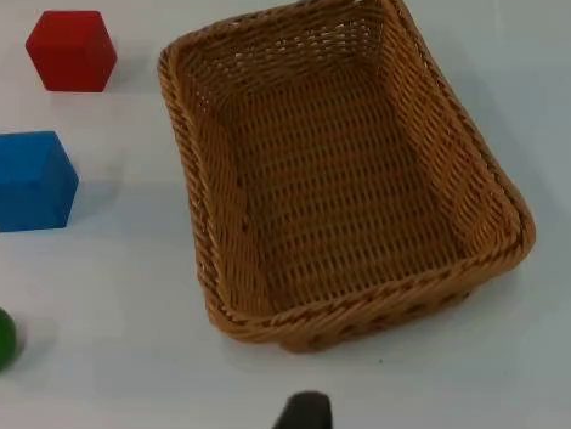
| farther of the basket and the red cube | The red cube. |
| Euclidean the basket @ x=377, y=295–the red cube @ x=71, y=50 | 36cm. |
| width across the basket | 19cm. |
